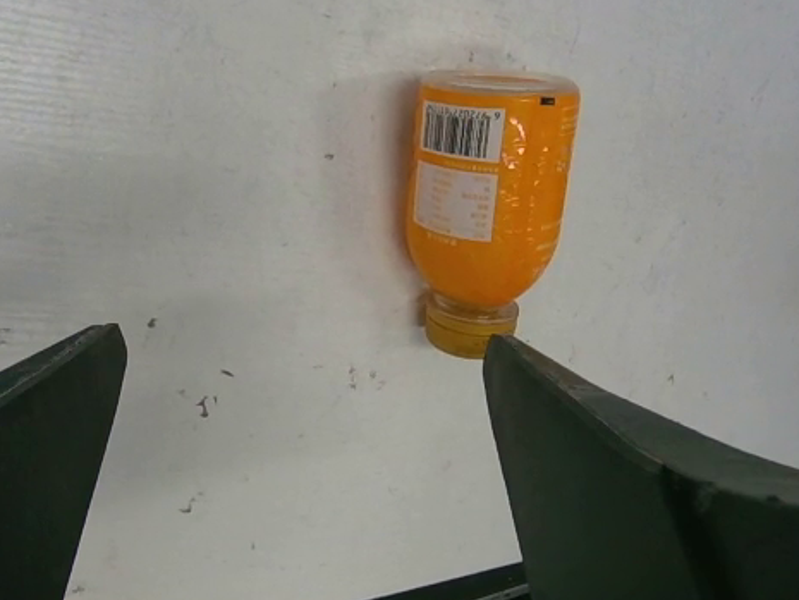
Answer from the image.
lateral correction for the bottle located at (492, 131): Right
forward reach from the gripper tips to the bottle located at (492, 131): 4.4 inches
